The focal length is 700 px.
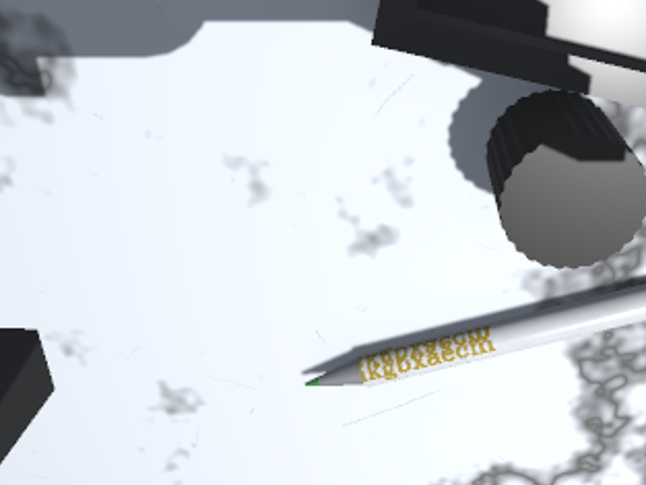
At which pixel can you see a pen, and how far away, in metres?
(527, 331), 0.188 metres

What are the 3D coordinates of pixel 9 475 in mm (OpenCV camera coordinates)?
(-101, 76, 248)

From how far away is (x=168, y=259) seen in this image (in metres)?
0.199

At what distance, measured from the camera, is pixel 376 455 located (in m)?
0.229

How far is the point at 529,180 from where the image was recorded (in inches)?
5.60

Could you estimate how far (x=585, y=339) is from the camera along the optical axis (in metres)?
0.198

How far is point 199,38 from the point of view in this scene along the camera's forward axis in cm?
16.7

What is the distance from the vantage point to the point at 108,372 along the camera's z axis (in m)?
0.222

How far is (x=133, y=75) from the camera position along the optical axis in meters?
0.174

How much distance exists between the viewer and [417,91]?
16.7 cm

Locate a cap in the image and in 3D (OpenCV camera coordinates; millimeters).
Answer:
[564,180], at (51, -13, 141)
